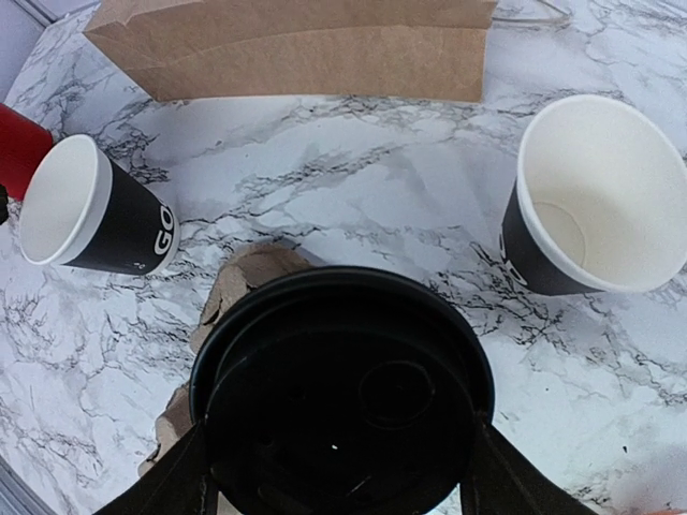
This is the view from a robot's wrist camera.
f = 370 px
(1) Need the closer of the spot at (479, 473) and the spot at (173, 365) to the camera. Use a full sentence.
Solution: Of the spot at (479, 473) and the spot at (173, 365), nearest the camera position is the spot at (479, 473).
(2) Estimate the distance between the camera and the spot at (453, 167). Give it in mm. Use a full sentence.
Solution: The spot at (453, 167) is at a depth of 247 mm.
(3) Depth to the spot at (289, 351), please. Give it in mm. Use a full sentence.
Solution: The spot at (289, 351) is at a depth of 80 mm.
(4) Determine whether the spot at (250, 335) or the spot at (390, 67) is closer to the camera. Use a full sentence.
Solution: Between the spot at (250, 335) and the spot at (390, 67), the one closer to the camera is the spot at (250, 335).
(5) If I'm looking through this camera, how far away is the spot at (580, 346) in mm? Use a full sentence.
Solution: In this image, the depth of the spot at (580, 346) is roughly 201 mm.
